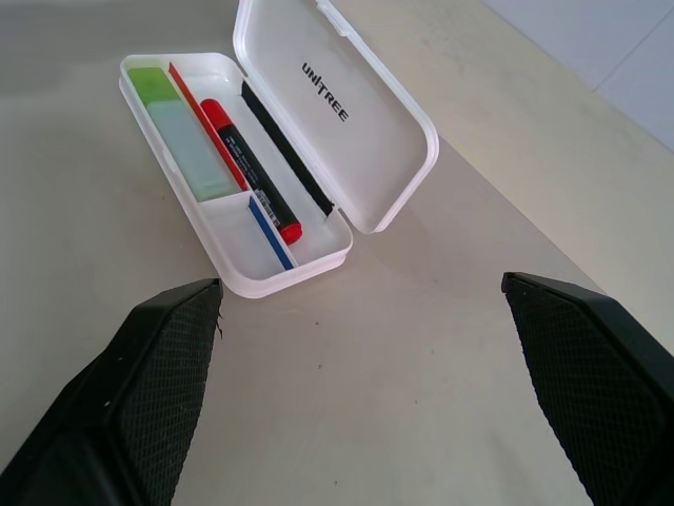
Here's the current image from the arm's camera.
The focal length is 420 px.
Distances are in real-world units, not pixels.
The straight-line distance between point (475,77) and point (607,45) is 20.9 cm.
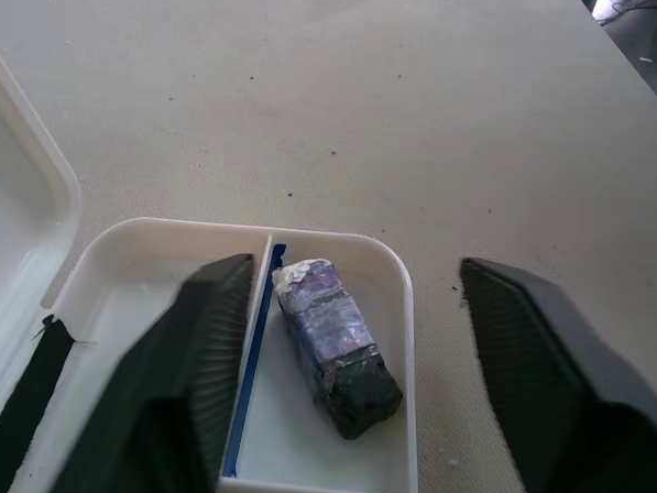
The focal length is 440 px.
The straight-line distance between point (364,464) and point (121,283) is 8.7 cm.
